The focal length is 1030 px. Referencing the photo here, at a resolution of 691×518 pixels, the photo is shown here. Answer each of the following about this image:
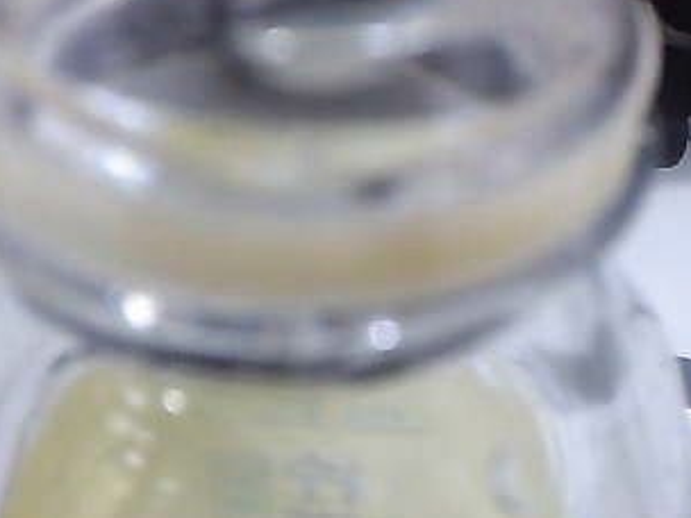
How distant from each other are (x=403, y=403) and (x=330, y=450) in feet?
0.072

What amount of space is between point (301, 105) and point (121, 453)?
0.360 feet

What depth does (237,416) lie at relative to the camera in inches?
9.58

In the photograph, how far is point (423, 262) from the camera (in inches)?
11.06

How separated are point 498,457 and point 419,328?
0.044 m

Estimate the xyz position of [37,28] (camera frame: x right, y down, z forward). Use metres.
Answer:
(-0.085, -0.064, 0.290)

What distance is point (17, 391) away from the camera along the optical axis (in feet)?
0.807

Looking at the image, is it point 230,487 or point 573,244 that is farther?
point 573,244

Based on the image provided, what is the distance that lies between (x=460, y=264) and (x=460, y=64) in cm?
5.8

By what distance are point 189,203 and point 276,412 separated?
68 mm

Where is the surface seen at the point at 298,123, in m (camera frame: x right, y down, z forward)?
(-0.013, -0.038, 0.289)

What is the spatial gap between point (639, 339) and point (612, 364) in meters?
0.014

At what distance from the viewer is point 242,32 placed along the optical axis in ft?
0.966

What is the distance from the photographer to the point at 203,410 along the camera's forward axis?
244 millimetres

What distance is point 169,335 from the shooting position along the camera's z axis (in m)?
0.264

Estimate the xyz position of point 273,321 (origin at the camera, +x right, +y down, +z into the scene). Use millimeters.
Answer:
(-18, 16, 269)

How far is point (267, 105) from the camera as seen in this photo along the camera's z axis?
29.0 cm

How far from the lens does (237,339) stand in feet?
0.871

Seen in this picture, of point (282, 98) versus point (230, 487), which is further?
point (282, 98)

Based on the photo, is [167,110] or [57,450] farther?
[167,110]

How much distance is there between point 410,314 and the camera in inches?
10.67
